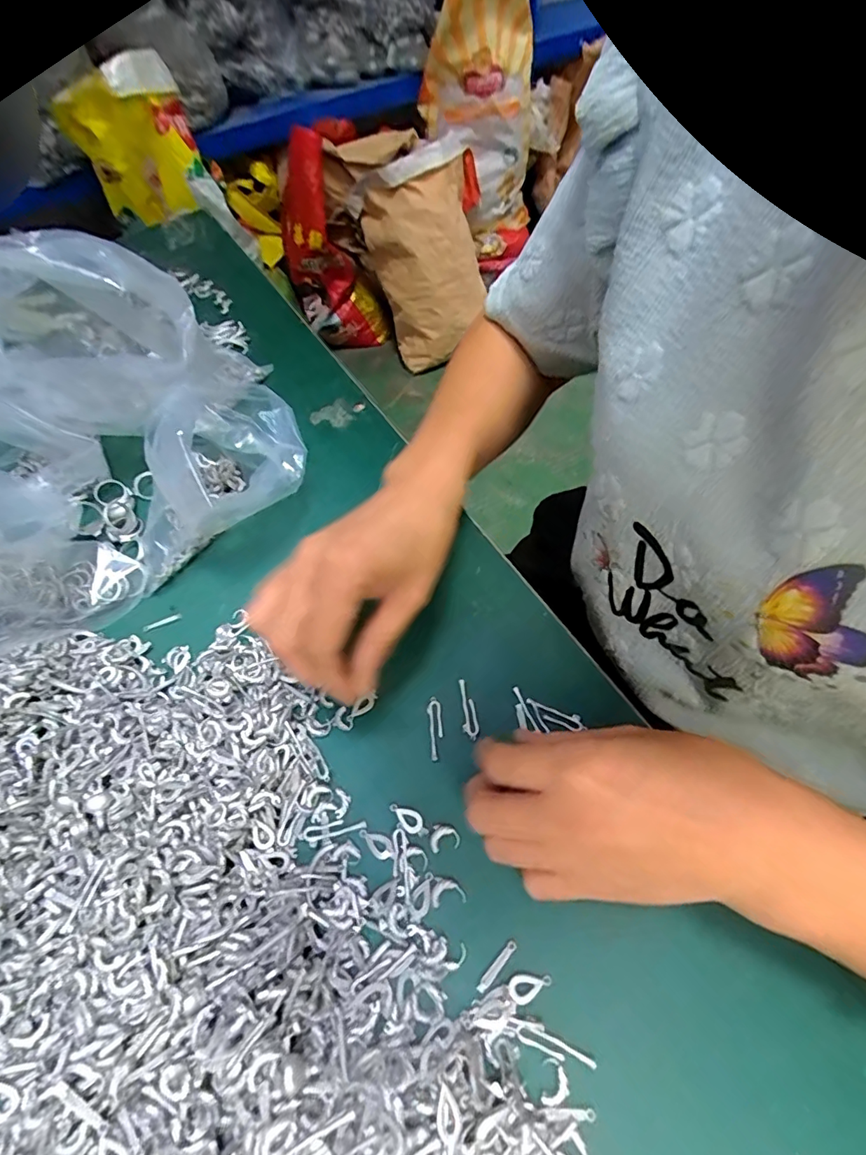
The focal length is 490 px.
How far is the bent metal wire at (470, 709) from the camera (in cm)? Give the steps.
Edge pixels: (464, 680), (470, 739)
True span ≈ 3.3 cm
Span in the image = √((470 - 464)² + (739 - 680)²) = 59 px
Depth = focal length × true span / span in the image = 490 × 3.3 / 59 = 27.4 cm
